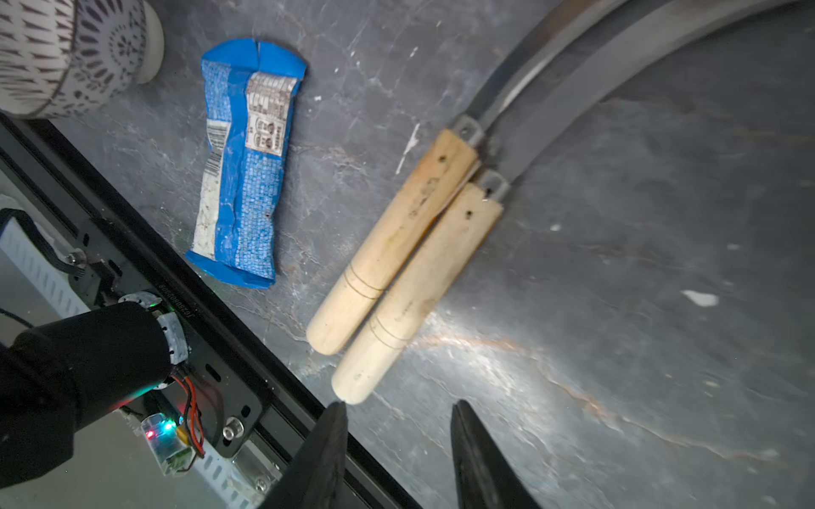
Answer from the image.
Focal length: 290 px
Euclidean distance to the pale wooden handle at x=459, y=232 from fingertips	7.3 centimeters
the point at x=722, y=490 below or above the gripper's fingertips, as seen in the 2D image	below
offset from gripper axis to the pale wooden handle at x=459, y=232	right: 2.6 centimeters / up: 3.9 centimeters
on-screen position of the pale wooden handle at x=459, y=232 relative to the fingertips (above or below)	above
